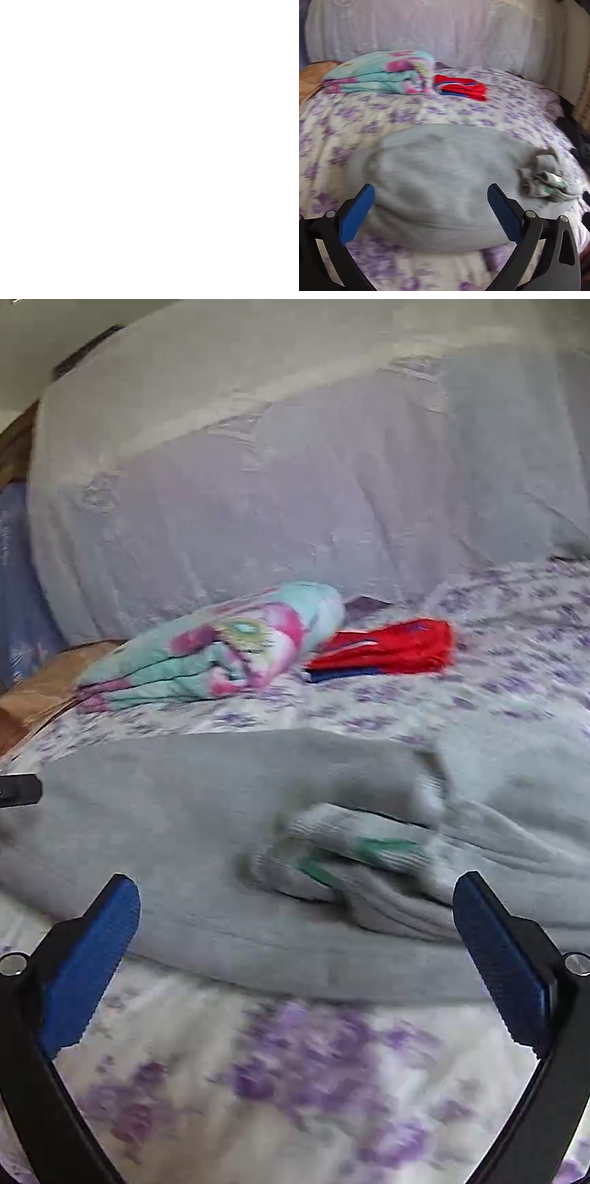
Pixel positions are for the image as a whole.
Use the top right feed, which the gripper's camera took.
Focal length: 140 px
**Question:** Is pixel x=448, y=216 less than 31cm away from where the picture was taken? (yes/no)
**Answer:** Yes

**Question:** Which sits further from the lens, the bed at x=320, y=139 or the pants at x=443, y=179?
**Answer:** The bed

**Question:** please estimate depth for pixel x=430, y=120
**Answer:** About 32cm

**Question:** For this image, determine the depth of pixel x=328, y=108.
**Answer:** About 29cm

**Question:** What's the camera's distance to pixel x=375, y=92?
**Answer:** About 41cm

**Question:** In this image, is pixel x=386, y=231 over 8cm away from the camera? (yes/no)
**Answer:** Yes

